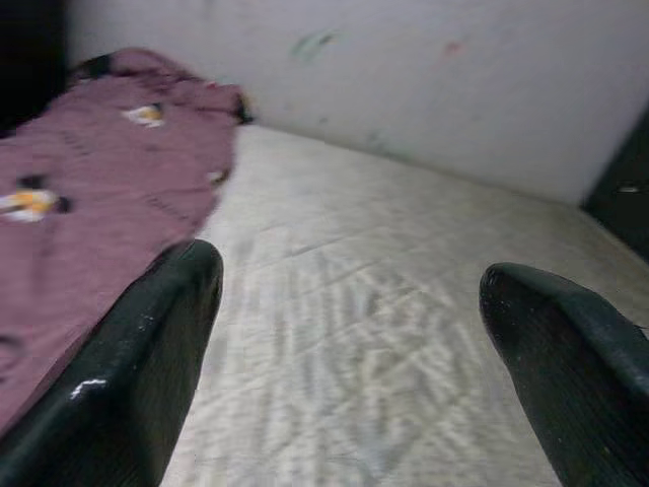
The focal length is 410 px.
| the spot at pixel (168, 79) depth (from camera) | 1159 mm |
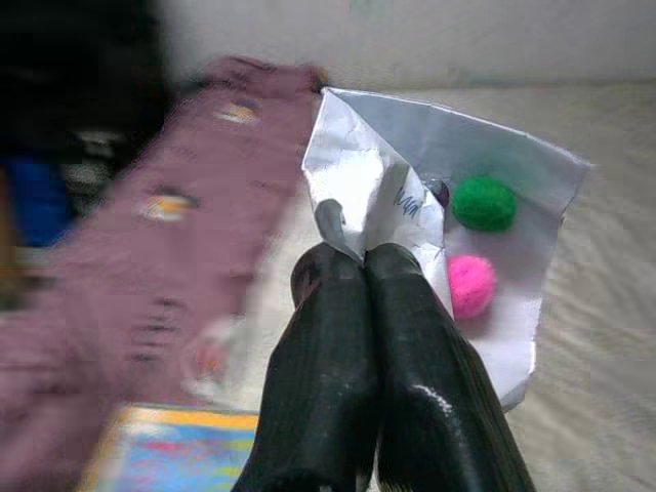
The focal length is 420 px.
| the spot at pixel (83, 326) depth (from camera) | 562 mm |
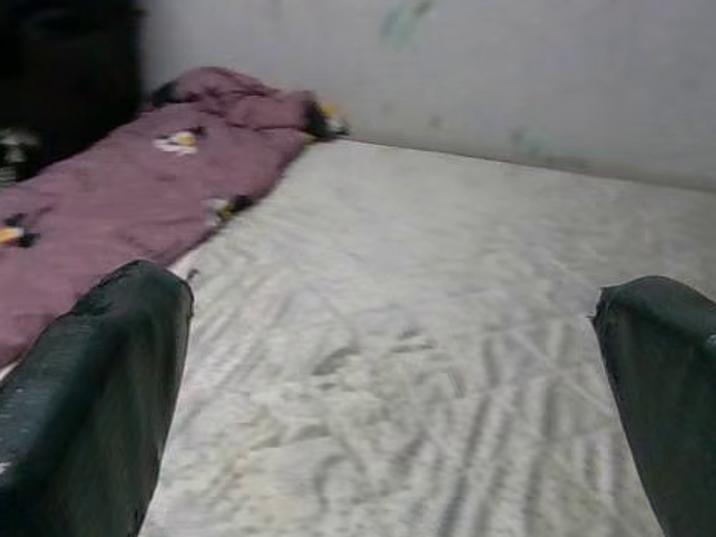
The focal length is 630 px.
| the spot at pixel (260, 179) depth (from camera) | 1158 mm |
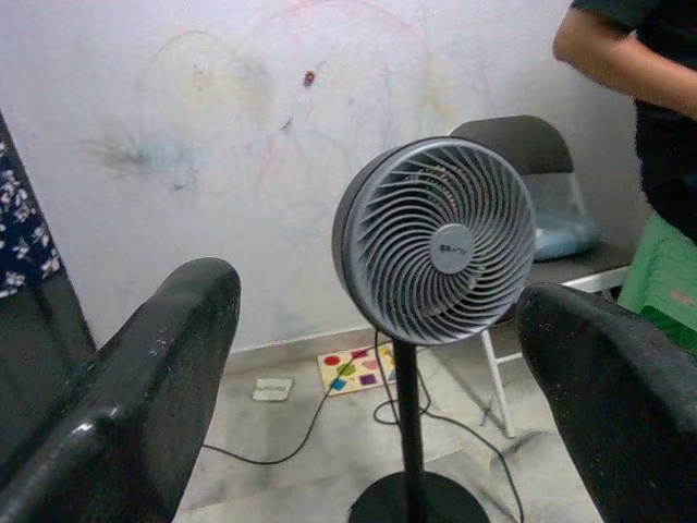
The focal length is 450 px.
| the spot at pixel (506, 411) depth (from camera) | 1042 mm |
